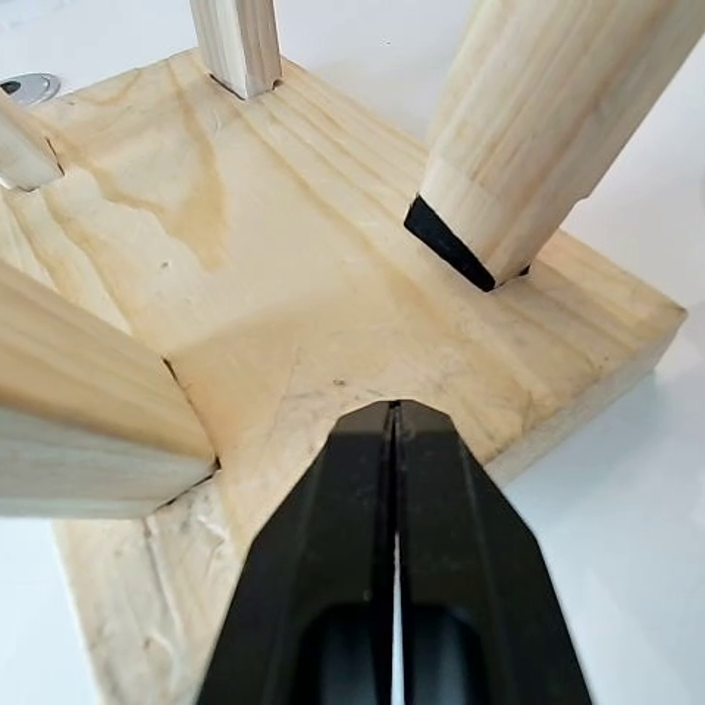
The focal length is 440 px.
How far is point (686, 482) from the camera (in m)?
0.130
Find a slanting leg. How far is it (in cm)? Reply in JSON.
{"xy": [554, 80], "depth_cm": 9.5}
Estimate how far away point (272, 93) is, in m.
0.206
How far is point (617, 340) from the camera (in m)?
0.117
